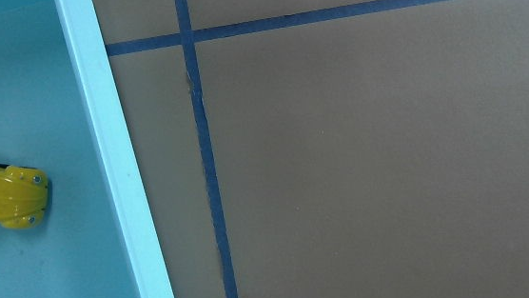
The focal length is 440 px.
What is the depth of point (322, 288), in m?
0.38
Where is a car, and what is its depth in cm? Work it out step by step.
Position in the image: (10, 196)
Edges: (6, 228), (13, 165)
Size in the image = sqrt((13 - 6)**2 + (228 - 165)**2) = 63 px
True size ~ 4.8 cm
Depth = focal length * true size / size in the image = 440 * 4.8 / 63 = 33.5 cm
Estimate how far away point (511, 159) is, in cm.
39.3
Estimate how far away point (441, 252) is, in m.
0.39
